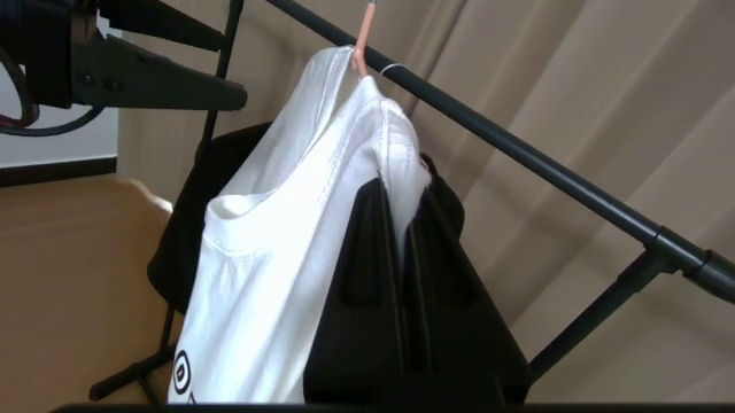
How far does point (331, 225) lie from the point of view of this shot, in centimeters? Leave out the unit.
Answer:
14.6
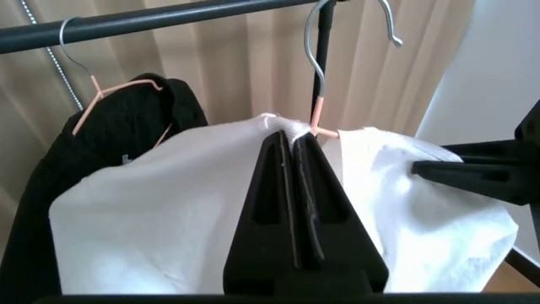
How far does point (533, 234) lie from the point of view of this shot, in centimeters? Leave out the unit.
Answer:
108.9
